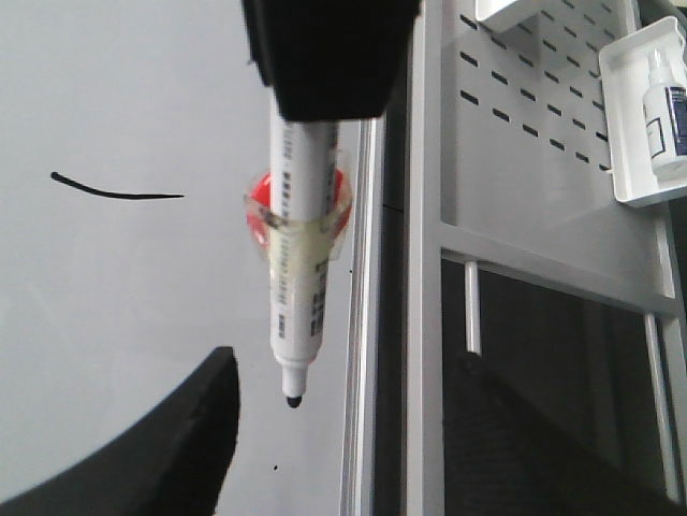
> What distance separates the spot at (345, 67) from the marker at (298, 269) (cm)?
5.1 centimeters
> Tell me the distance from the viewpoint to the marker at (298, 269). Use cm.
12.7 centimeters
> Which of the spot at (552, 214) and the spot at (303, 472) is the camera farther from?
the spot at (552, 214)
